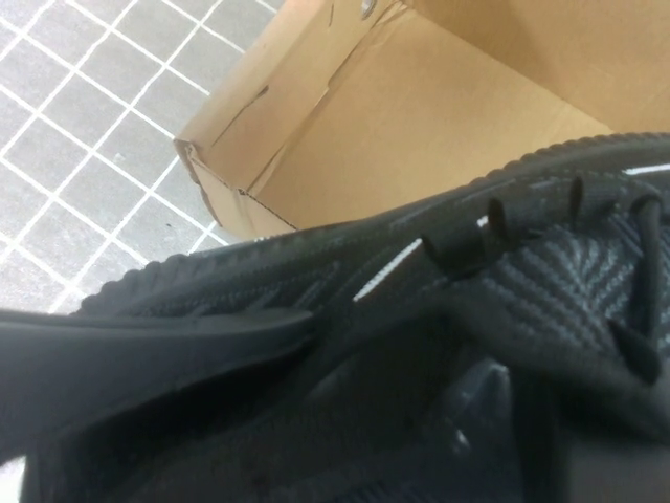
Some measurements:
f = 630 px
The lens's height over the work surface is 39.5 cm.
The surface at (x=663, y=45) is 10.2 cm above the work surface.
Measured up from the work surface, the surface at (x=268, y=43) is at 13.2 cm.
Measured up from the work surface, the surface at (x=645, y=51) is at 9.3 cm.
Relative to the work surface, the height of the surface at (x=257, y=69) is 12.6 cm.
